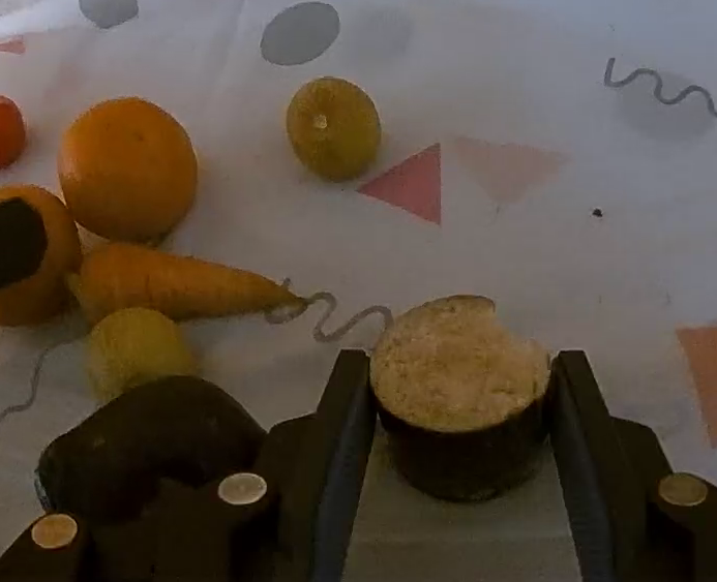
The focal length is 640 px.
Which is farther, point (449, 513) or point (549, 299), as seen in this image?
point (549, 299)

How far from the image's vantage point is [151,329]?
5.33 inches

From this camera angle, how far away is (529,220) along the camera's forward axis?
153 mm

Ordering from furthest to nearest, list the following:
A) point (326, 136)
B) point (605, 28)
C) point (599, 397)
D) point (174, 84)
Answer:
1. point (174, 84)
2. point (605, 28)
3. point (326, 136)
4. point (599, 397)

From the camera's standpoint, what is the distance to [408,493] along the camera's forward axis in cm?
12.2

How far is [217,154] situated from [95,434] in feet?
0.35

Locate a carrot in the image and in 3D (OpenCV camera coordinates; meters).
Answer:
(185, 284), at (-0.042, -0.001, 0.151)

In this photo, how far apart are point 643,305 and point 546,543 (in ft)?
0.19

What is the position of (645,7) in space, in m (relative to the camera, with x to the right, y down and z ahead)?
(0.096, -0.095, 0.184)

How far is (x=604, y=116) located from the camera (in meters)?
0.17

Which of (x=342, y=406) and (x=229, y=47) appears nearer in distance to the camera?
(x=342, y=406)

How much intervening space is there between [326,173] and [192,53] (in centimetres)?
9.5

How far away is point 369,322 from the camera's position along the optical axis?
0.15 metres

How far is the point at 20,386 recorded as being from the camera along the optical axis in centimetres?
15.4

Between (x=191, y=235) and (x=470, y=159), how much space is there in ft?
0.26

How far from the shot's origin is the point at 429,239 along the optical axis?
0.513 ft

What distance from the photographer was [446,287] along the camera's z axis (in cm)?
14.7

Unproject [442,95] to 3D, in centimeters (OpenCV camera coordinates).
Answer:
(2.5, -5.8, 18.3)

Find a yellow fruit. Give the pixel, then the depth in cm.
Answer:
(139, 351), 13.2 cm
